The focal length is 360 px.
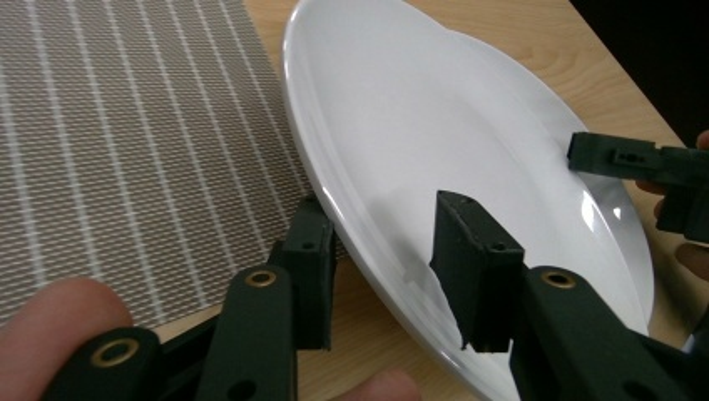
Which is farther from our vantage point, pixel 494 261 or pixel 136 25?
pixel 136 25

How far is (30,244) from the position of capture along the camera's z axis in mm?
104

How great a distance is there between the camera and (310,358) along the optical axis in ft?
0.416

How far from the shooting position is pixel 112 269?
11.0 cm

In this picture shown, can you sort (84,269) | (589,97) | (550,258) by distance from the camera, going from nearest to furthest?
(84,269) < (550,258) < (589,97)

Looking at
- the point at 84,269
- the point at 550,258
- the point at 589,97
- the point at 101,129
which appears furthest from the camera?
the point at 589,97

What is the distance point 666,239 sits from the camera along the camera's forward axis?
29.6 cm

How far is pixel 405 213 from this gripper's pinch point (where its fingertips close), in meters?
0.013

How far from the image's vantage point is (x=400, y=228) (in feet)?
0.375

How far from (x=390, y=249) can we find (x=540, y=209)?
0.142 m

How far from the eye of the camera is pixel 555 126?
0.801 ft

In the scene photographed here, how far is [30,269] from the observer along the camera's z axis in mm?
102

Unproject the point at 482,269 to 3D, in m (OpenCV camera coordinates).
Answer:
(0.024, 0.013, 0.068)

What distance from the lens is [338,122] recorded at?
0.120 meters

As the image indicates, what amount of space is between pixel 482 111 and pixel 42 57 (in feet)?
0.666

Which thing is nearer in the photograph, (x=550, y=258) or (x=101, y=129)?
(x=101, y=129)

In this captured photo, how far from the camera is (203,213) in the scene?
0.131m

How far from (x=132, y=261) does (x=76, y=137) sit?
0.048 meters

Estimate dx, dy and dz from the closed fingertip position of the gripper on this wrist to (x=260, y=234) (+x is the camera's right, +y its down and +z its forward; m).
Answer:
(-0.045, 0.005, 0.024)

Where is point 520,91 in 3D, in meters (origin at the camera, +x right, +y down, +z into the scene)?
(0.112, -0.074, 0.244)

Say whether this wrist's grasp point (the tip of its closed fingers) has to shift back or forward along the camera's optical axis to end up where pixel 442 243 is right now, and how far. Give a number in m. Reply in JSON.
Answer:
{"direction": "back", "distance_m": 0.024}

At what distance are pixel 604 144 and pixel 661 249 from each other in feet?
0.457

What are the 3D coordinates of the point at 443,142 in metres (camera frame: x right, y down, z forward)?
(0.044, -0.028, 0.178)

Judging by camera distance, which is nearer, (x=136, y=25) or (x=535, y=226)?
(x=136, y=25)

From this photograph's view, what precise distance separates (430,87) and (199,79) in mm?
110

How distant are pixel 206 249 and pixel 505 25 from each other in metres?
0.343

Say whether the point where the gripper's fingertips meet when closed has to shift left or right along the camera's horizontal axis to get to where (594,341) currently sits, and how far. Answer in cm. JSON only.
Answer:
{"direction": "right", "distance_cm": 2.5}
